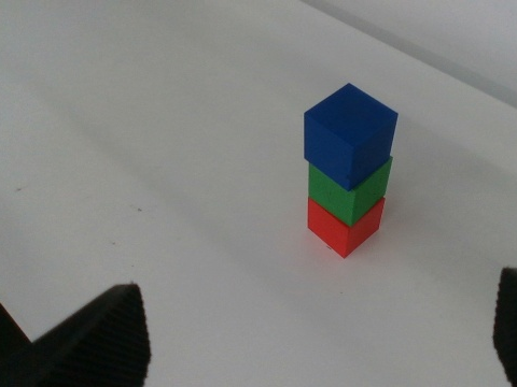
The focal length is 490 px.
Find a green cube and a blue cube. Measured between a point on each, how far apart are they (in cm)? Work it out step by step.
Green cube: at (348, 204), depth ~ 39.0 cm
Blue cube: at (350, 123), depth ~ 35.0 cm
Offset across the image ~ 6.0 cm
Depth offset = 39.0 - 35.0 = 4.0 cm
Distance = sqrt(offset across the image**2 + depth offset**2) = sqrt(6.0**2 + 4.0**2) = 7.2 cm
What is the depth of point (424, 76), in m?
0.610
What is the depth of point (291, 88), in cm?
58.5
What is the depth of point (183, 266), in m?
0.440
